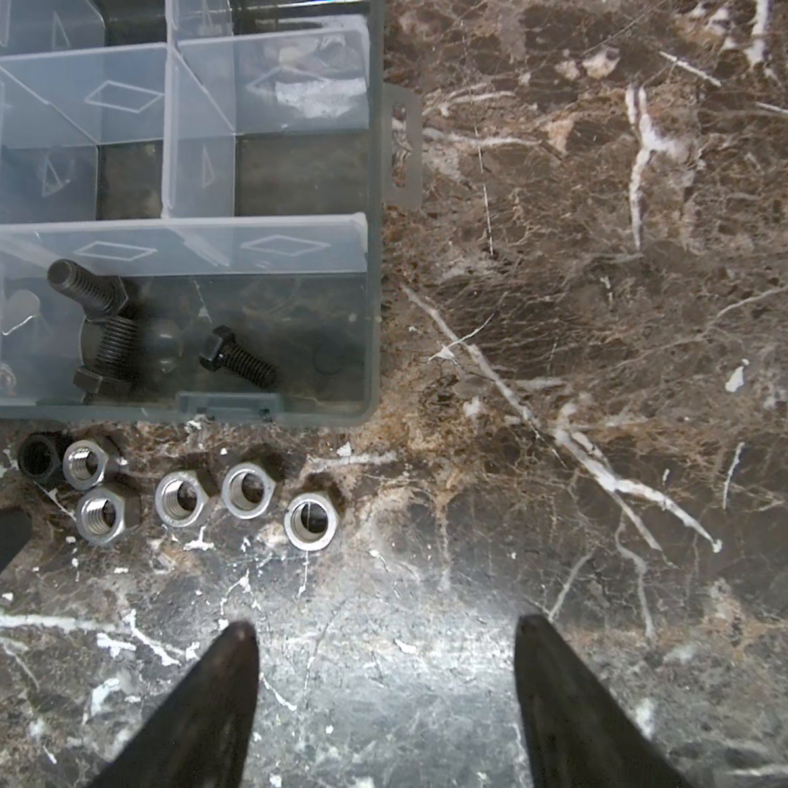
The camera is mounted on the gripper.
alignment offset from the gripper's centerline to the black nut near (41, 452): left by 6.6 inches / down by 1.3 inches
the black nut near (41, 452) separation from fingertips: 8.2 inches
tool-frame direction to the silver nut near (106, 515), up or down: down
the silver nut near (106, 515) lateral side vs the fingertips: left
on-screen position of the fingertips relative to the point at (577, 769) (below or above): above
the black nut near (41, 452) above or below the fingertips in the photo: above
